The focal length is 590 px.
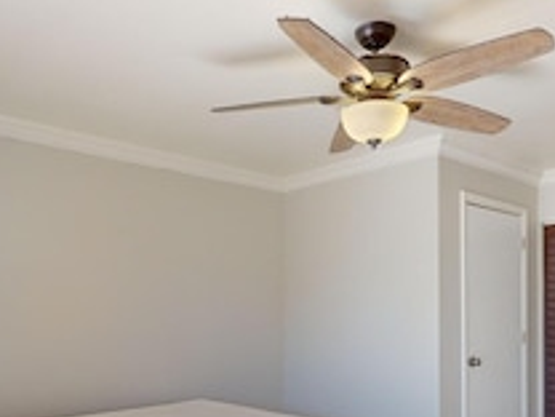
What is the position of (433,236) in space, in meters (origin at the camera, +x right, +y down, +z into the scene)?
(0.98, 0.21, 3.75)

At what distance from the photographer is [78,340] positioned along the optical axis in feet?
11.5

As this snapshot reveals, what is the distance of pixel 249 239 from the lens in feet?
14.9

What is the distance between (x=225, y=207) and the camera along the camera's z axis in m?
4.42

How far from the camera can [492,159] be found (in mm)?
4186

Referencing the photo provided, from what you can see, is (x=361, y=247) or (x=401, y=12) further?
(x=361, y=247)

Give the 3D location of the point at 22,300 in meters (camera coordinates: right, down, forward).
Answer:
(-1.46, 0.55, 3.31)

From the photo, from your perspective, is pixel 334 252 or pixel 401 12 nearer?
pixel 401 12

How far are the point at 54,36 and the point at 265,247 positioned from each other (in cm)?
249

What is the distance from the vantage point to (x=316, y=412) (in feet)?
13.9

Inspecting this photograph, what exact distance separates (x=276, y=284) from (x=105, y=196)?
1.55 metres

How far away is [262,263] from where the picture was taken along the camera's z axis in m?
4.59

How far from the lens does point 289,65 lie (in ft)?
9.02

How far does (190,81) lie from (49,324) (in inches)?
64.7

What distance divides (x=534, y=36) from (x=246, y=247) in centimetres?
287

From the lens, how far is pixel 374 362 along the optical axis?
393 centimetres

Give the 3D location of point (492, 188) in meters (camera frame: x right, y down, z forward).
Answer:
(1.49, -0.09, 4.23)

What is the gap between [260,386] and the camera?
173 inches

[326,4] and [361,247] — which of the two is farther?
[361,247]

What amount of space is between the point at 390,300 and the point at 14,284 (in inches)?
92.1

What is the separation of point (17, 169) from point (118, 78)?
0.98 meters
